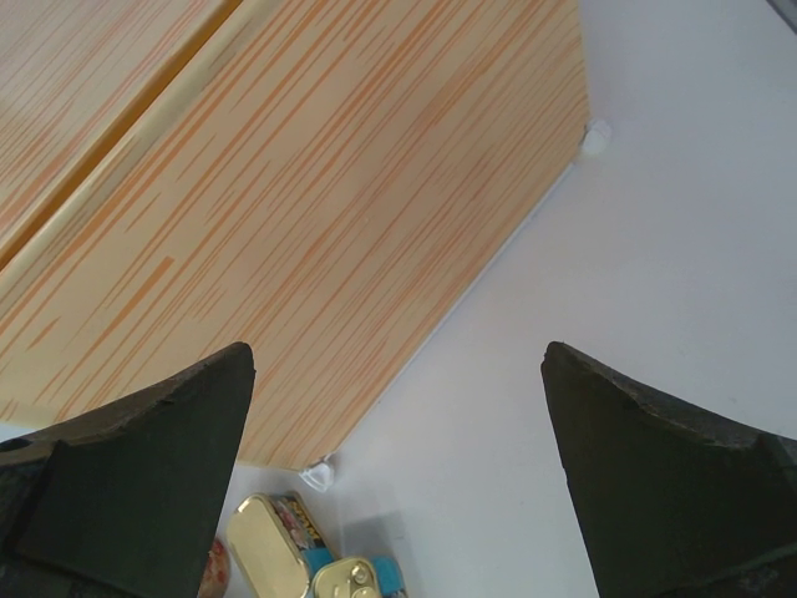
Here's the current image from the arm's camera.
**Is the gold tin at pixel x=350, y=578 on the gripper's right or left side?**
Confirmed: left.

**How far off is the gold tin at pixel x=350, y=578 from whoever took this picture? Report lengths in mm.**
It's roughly 355 mm from the lens.

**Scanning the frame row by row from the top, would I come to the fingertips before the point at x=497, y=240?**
No.

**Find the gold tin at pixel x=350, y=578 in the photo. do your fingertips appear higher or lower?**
The fingertips are higher in the photo.

